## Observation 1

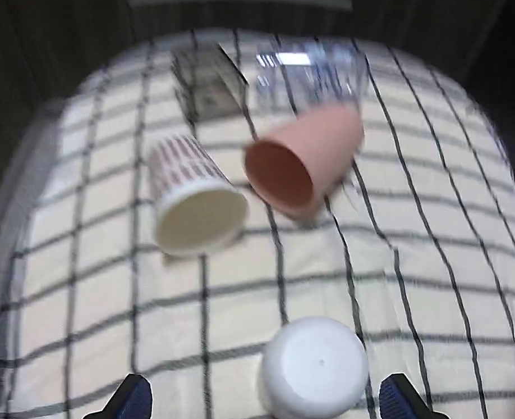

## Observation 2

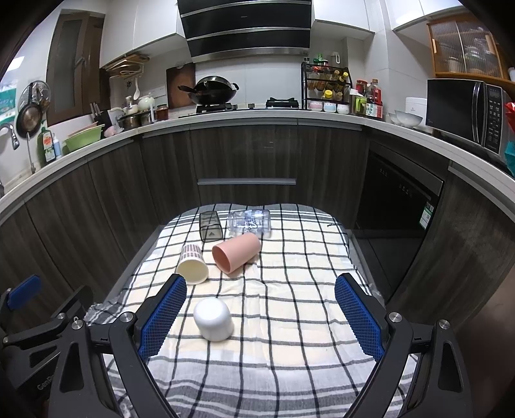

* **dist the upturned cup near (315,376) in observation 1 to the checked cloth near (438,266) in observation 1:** 7 inches
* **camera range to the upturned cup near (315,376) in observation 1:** 7 inches
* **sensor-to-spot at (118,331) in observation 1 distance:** 9 inches
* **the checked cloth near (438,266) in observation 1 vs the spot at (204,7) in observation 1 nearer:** the checked cloth near (438,266) in observation 1
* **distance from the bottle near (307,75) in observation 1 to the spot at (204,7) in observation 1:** 26 inches
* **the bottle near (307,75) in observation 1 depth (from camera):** 14 inches
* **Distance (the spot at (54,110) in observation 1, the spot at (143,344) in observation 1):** 46 inches
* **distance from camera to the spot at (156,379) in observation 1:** 9 inches
